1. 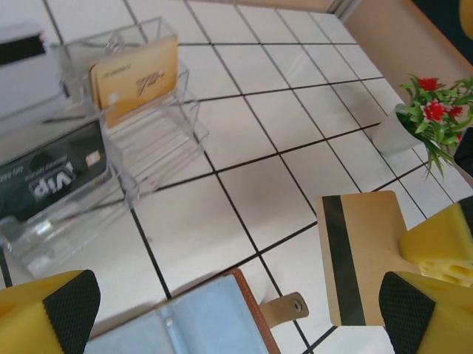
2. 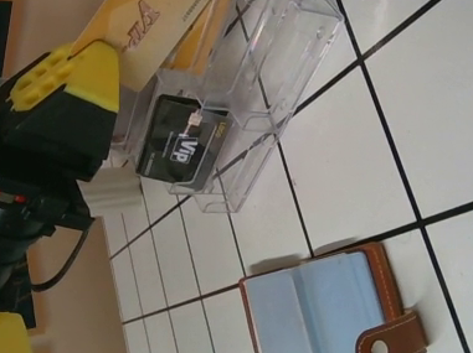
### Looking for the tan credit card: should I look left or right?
Left.

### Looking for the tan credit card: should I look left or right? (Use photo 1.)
Left.

